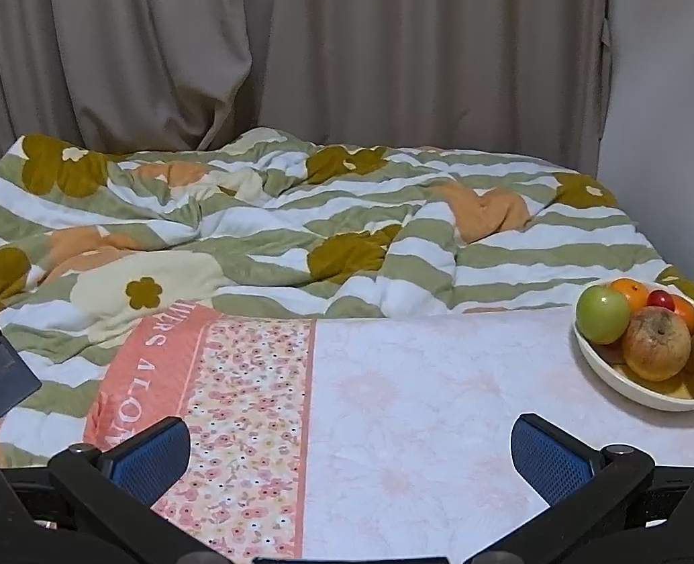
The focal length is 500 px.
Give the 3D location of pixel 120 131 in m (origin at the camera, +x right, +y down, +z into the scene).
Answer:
(-0.681, -0.458, 1.364)

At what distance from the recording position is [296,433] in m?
0.40

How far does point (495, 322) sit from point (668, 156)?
961 millimetres

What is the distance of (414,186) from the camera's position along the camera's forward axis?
1199mm

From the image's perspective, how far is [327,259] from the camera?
3.026ft

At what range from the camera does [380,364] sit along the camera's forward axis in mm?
462

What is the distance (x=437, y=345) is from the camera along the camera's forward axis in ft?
1.58

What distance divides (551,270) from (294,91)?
0.95 meters

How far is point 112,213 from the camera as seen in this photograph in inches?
40.03

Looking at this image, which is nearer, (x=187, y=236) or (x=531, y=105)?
(x=187, y=236)

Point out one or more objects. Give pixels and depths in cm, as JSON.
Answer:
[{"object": "flowered tablecloth", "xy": [417, 430], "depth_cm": 39.7}]

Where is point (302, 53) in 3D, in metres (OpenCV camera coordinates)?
(-0.132, -0.676, 1.376)

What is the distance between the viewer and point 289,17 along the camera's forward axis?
1.30 m

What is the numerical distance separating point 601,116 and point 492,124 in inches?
14.34

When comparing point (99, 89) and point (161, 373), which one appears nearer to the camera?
point (161, 373)

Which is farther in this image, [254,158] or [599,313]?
[254,158]

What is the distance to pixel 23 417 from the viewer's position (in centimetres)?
62.0

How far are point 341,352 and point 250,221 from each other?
2.019ft
